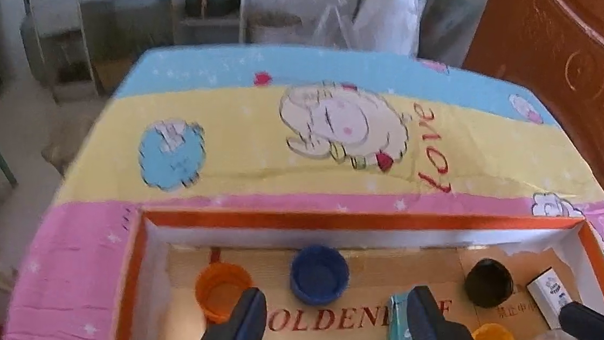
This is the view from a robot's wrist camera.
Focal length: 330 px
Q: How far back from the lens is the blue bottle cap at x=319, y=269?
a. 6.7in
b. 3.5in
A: a
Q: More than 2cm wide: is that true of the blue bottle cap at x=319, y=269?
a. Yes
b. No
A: a
